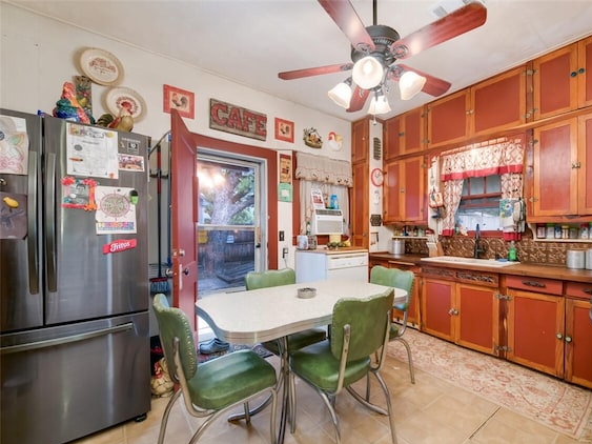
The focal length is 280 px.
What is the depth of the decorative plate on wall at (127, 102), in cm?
241.8
